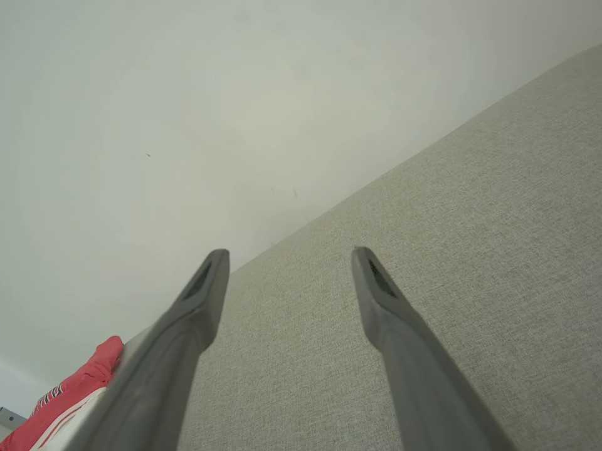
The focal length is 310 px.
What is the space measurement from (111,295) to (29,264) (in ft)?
0.721

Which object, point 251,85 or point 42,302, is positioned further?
point 42,302

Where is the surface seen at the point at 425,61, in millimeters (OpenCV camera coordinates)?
(209, -276, 528)

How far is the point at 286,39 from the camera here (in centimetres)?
52.7

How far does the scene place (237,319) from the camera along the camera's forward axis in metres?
0.371

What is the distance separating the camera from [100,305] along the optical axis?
2.679 ft

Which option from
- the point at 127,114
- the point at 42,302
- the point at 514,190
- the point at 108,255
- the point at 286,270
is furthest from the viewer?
the point at 42,302

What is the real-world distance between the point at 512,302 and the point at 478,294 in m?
0.020

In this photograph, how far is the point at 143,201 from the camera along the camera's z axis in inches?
26.42

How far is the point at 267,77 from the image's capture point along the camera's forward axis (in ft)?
1.815

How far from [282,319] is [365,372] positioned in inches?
4.77

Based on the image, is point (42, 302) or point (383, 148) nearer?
point (383, 148)

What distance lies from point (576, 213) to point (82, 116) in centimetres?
75.6

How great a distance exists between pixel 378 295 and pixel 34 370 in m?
1.358

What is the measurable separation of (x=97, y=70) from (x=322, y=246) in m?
0.532

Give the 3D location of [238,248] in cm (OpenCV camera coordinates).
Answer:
(-14.4, 5.5, 71.0)

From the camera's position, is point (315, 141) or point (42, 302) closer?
point (315, 141)

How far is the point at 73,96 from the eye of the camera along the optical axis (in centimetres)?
58.4

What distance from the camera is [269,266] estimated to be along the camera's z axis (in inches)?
17.21

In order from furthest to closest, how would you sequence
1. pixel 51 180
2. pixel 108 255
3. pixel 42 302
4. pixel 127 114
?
pixel 42 302 → pixel 108 255 → pixel 51 180 → pixel 127 114

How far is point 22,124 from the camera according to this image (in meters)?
0.612

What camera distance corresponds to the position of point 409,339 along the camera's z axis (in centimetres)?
7.2

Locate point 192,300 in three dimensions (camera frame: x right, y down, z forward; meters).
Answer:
(-0.030, 0.021, 0.084)
